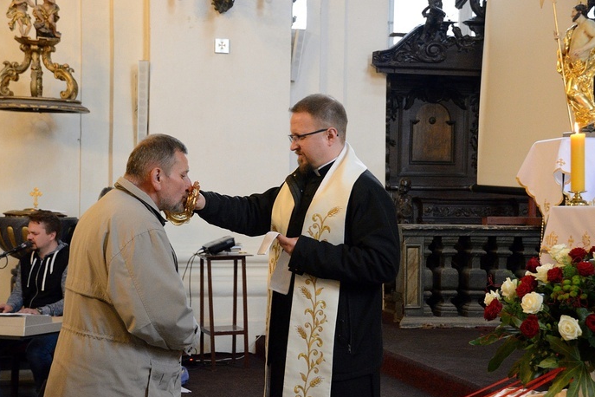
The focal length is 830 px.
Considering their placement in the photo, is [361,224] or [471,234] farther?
[471,234]

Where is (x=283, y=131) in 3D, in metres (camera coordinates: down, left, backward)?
(-0.58, 0.12, -7.14)

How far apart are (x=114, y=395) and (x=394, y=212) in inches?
48.0

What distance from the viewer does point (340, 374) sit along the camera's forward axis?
3.08 m

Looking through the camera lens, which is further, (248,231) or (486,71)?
(486,71)

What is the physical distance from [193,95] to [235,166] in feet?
2.26

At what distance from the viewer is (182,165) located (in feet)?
9.29

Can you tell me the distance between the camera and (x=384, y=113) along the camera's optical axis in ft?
26.9

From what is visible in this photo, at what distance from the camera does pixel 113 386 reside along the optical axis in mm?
2620

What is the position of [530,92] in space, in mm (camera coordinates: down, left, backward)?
(-1029, -2260, -8084)

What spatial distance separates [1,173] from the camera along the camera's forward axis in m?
6.95

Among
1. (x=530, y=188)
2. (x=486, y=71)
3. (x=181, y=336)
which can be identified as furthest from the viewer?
(x=486, y=71)

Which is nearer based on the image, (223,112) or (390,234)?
(390,234)

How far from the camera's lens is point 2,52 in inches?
273

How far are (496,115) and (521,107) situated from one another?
0.26 meters

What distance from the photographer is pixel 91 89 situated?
7.12m

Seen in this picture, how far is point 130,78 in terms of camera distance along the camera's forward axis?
7.11 m

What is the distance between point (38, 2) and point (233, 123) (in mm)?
1955

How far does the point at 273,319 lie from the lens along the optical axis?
333 centimetres

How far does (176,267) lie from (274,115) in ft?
14.7

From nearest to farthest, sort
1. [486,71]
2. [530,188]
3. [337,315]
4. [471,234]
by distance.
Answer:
1. [337,315]
2. [530,188]
3. [471,234]
4. [486,71]

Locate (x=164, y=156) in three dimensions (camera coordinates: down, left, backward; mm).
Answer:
(-141, 445, -2794)

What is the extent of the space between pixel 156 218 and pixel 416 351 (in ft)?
10.6
